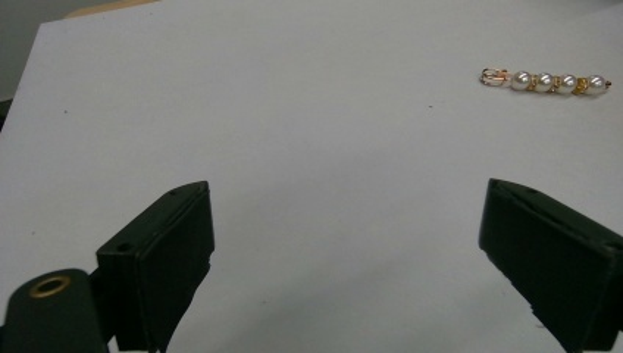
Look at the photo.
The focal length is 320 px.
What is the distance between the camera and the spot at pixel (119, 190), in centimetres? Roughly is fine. roughly 18 cm
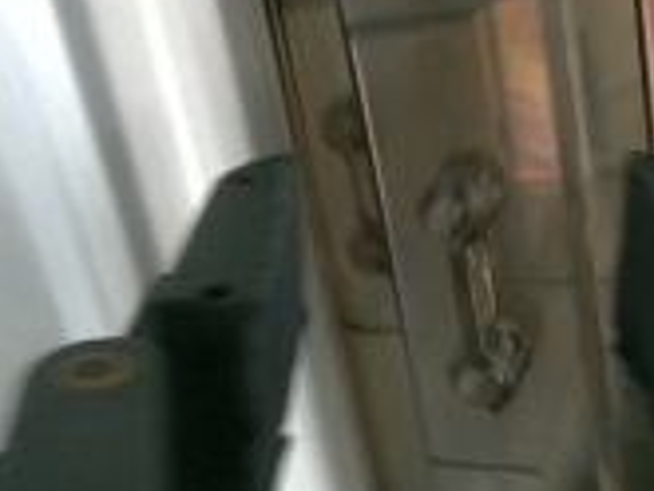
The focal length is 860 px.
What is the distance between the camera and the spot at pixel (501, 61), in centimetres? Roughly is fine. roughly 14 cm
